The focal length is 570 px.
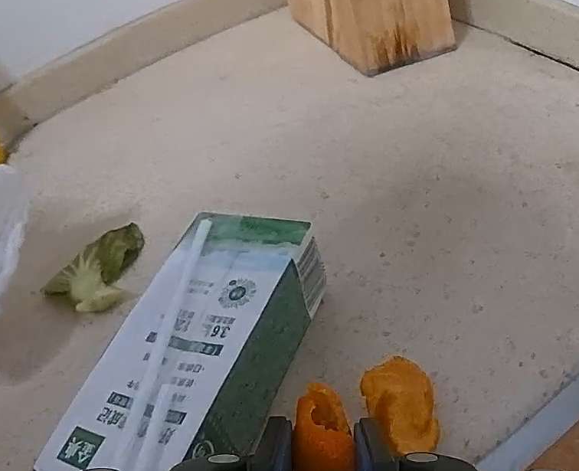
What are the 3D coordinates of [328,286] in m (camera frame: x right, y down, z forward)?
(0.018, 0.023, 0.255)

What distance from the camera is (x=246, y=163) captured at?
1.114 ft

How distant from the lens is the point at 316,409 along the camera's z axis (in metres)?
0.135

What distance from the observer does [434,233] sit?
0.265 meters

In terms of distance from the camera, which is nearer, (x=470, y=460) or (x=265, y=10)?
(x=470, y=460)

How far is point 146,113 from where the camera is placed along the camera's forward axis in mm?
421

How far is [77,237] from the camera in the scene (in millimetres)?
327

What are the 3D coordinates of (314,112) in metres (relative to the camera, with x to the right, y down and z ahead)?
(0.015, -0.081, 0.368)

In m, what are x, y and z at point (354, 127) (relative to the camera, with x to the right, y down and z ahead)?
(0.039, -0.066, 0.345)

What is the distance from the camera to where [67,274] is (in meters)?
0.294

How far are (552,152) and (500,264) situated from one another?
0.094 m

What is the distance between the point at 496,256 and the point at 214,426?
14.7 centimetres

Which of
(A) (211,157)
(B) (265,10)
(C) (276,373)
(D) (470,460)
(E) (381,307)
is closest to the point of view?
(D) (470,460)

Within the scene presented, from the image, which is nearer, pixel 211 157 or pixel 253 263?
pixel 253 263

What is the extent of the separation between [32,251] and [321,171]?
0.181 m

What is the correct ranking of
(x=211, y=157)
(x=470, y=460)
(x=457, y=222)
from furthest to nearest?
1. (x=211, y=157)
2. (x=457, y=222)
3. (x=470, y=460)

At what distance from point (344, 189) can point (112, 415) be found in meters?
0.174

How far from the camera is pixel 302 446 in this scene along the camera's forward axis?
0.124 meters

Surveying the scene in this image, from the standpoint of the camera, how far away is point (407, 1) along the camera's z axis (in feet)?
1.209

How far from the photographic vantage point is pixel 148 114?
0.421 metres

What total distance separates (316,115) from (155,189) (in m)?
0.111

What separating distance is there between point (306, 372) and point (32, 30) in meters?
0.388

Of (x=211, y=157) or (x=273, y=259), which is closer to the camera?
(x=273, y=259)
